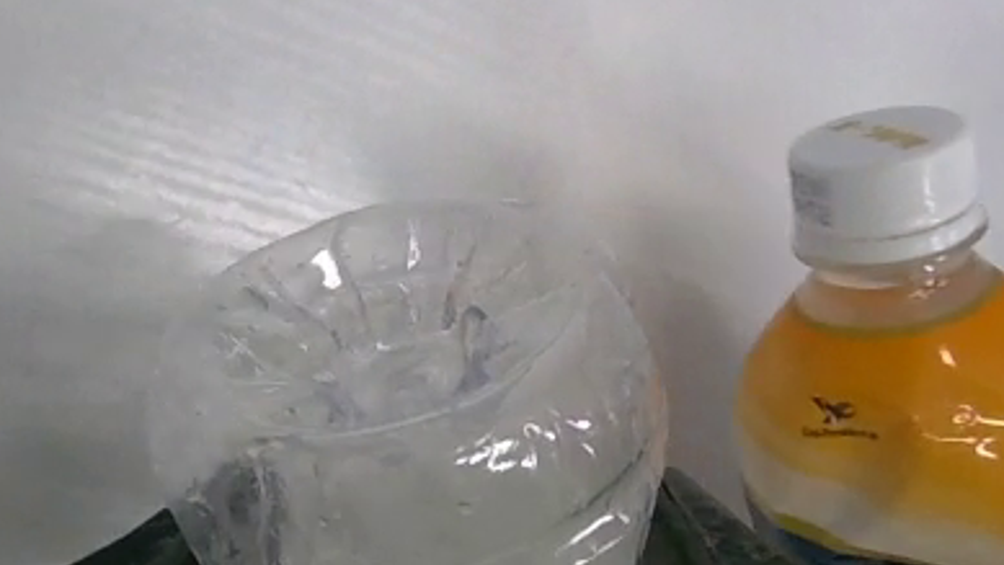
Standing equally far from each, which of the white cap located at <883, 181> or the orange bottle located at <917, 426> would call for the longer focal length to fill the shot?
the white cap
If a slot were just wide enough for the white cap located at <883, 181> to pass through, could the orange bottle located at <917, 426> pass through it too?
no
Of left or right, which half of the picture lacks the orange bottle located at <917, 426>?
left
